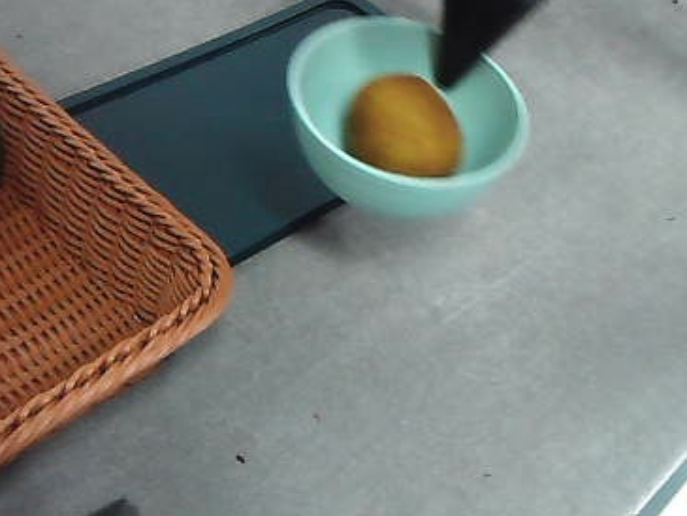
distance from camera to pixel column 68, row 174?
Somewhere near 468 millimeters.
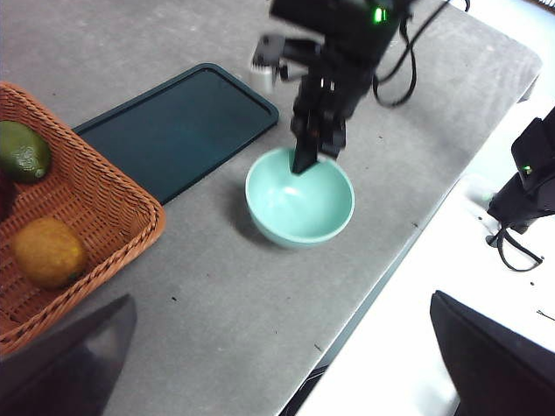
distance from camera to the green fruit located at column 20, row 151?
Somewhere near 423 millimeters.
